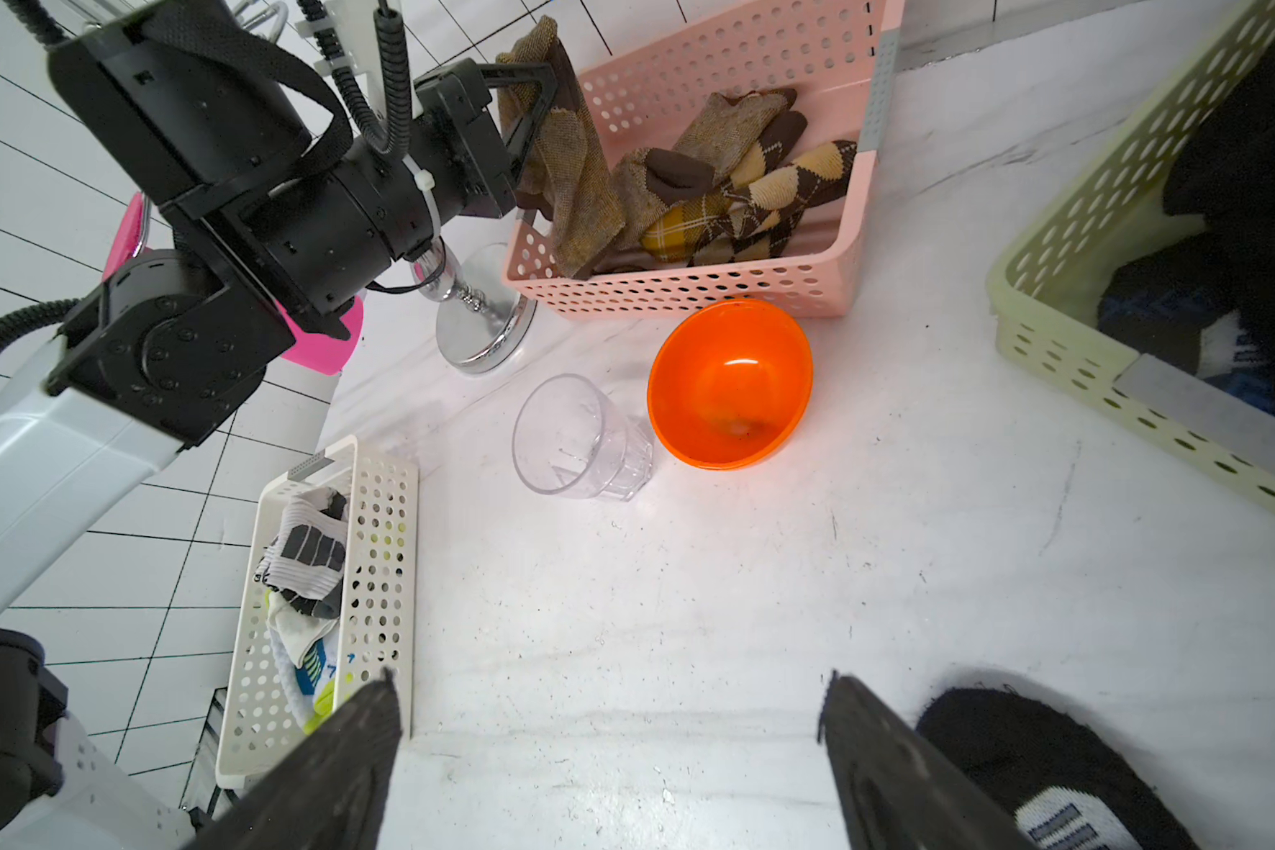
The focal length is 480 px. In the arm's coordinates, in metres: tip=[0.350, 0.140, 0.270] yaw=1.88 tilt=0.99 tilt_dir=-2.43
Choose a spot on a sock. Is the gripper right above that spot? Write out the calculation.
Sock: at (1036, 760)
Spot straight below the gripper: (823, 674)
Error right in the image ≈ 0.091 m
Error up in the image ≈ -0.032 m
Image right, in the arm's axes = (cos(yaw), sin(yaw)) = (cos(1.88), sin(1.88)) = (-0.304, 0.953)
Image up, in the arm's axes = (-sin(yaw), cos(yaw)) = (-0.953, -0.304)
Move = error right * image right + error up * image up = 0.091 * (-0.304, 0.953) + (-0.032) * (-0.953, -0.304) = (0.003, 0.096) m
Goal = tip + move = (0.350, 0.140) + (0.003, 0.096) = (0.353, 0.236) m
Distance to move = sqrt(0.003^2 + 0.096^2) = 0.096 m
Lined up (within 0.02 m)? 0.096 >= 0.02, so no
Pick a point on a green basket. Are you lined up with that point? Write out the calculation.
Green basket: at (1103, 226)
Spot straight below the gripper: (823, 674)
Error right in the image ≈ 0.180 m
Error up in the image ≈ 0.205 m
Image right, in the arm's axes = (cos(yaw), sin(yaw)) = (cos(1.88), sin(1.88)) = (-0.304, 0.953)
Image up, in the arm's axes = (-sin(yaw), cos(yaw)) = (-0.953, -0.304)
Move = error right * image right + error up * image up = 0.180 * (-0.304, 0.953) + 0.205 * (-0.953, -0.304) = (-0.250, 0.109) m
Goal = tip + move = (0.350, 0.140) + (-0.250, 0.109) = (0.100, 0.249) m
Distance to move = sqrt((-0.250)^2 + 0.109^2) = 0.273 m
Lined up (within 0.02 m)? 0.273 >= 0.02, so no
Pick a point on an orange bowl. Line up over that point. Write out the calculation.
Orange bowl: at (734, 364)
Spot straight below the gripper: (823, 674)
Error right in the image ≈ -0.025 m
Error up in the image ≈ 0.194 m
Image right, in the arm's axes = (cos(yaw), sin(yaw)) = (cos(1.88), sin(1.88)) = (-0.304, 0.953)
Image up, in the arm's axes = (-sin(yaw), cos(yaw)) = (-0.953, -0.304)
Move = error right * image right + error up * image up = -0.025 * (-0.304, 0.953) + 0.194 * (-0.953, -0.304) = (-0.177, -0.083) m
Goal = tip + move = (0.350, 0.140) + (-0.177, -0.083) = (0.173, 0.057) m
Distance to move = sqrt((-0.177)^2 + (-0.083)^2) = 0.195 m
Lined up before the move (within 0.02 m)? 0.195 >= 0.02, so no
